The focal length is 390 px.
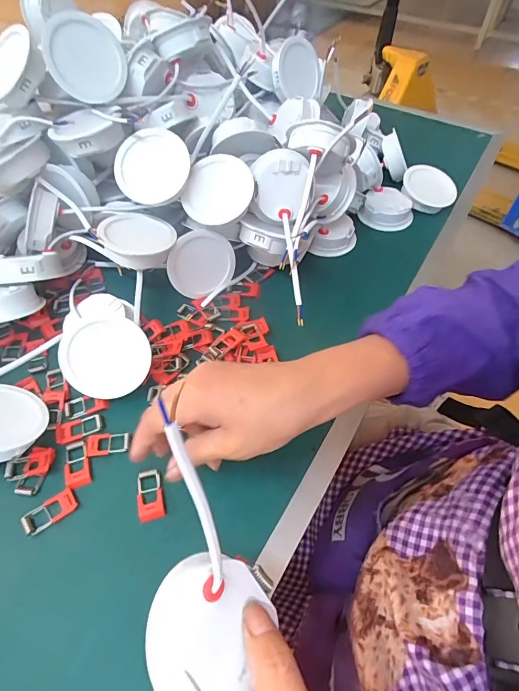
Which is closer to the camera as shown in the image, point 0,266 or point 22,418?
point 22,418

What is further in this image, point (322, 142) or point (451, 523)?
point (322, 142)

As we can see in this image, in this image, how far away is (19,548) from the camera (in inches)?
11.13

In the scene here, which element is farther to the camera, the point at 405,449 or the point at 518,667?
the point at 405,449

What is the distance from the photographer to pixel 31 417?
1.042 ft

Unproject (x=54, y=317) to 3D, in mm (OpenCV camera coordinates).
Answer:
(-212, -29, 405)

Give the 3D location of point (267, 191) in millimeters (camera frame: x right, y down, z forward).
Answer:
(8, -153, 389)

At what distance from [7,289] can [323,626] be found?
0.427 meters

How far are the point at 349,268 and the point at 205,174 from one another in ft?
0.665

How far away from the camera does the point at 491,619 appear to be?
9.60 inches

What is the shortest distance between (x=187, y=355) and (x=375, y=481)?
0.774 feet

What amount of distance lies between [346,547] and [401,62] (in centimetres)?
220.7

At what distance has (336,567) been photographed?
39.4 centimetres

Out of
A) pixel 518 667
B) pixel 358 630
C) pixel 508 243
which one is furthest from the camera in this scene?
pixel 508 243

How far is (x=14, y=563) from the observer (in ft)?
0.913

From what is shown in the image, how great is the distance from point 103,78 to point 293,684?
500 millimetres

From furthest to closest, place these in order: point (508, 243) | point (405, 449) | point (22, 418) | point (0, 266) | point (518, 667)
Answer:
point (508, 243)
point (405, 449)
point (0, 266)
point (22, 418)
point (518, 667)

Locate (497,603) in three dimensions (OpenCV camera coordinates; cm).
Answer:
(14.8, 16.1, 24.3)

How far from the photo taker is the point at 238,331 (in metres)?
0.387

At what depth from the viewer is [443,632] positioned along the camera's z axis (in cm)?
26.2

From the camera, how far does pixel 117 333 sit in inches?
13.14

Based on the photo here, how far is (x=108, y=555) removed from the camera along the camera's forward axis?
28.6 cm

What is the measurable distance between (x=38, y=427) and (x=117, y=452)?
65mm
